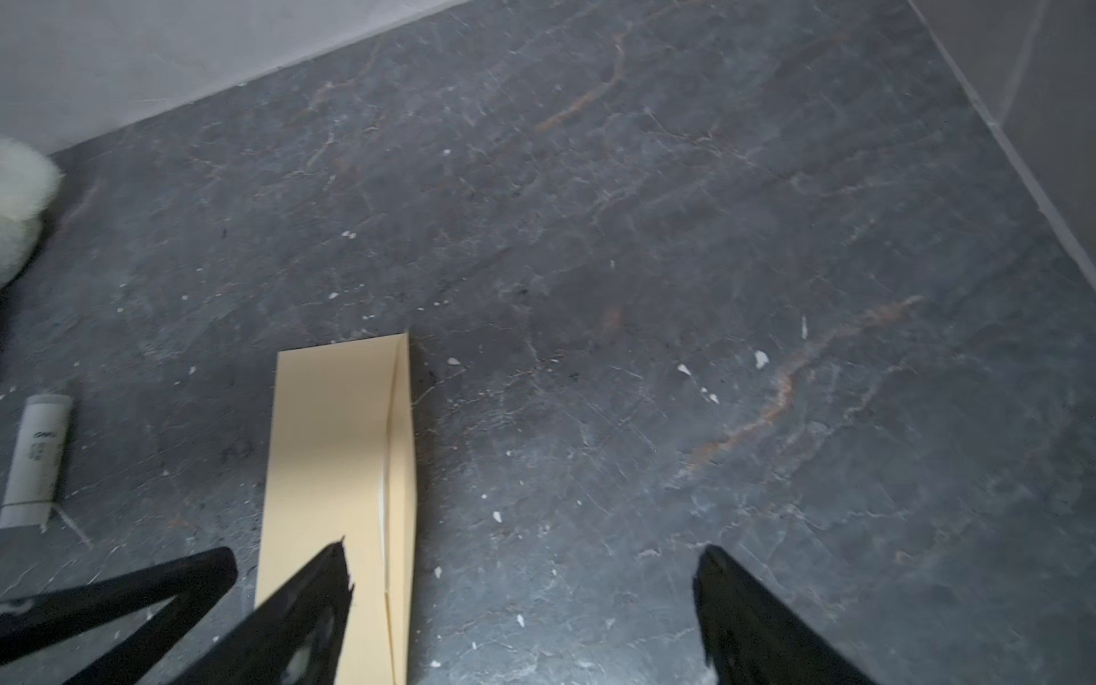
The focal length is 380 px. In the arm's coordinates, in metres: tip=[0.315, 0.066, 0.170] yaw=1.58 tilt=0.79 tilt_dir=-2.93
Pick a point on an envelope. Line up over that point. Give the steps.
Envelope: pixel (331, 438)
Where the gripper would land: (568, 506)
Offset right in the picture ≈ -0.175 m
Offset up in the picture ≈ 0.043 m
Picture right, in the arm's axes = (cos(yaw), sin(yaw)) = (cos(1.58), sin(1.58)) = (-0.009, 1.000)
Picture up, in the arm's axes = (-sin(yaw), cos(yaw)) = (-1.000, -0.009)
Move = offset right * picture right + offset up * picture up = -0.175 * (-0.009, 1.000) + 0.043 * (-1.000, -0.009) = (-0.041, -0.175) m
Target = tip + move = (0.315, 0.066) + (-0.041, -0.175) = (0.274, -0.109) m
Length of the move = sqrt((-0.041)^2 + (-0.175)^2) = 0.180 m
Already lined up (within 0.02 m)? 0.180 >= 0.02, so no
